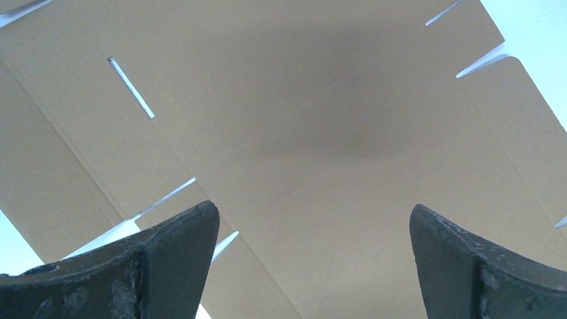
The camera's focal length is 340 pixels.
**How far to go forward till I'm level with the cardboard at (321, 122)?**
14 cm.

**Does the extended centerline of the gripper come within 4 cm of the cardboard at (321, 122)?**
Nope.

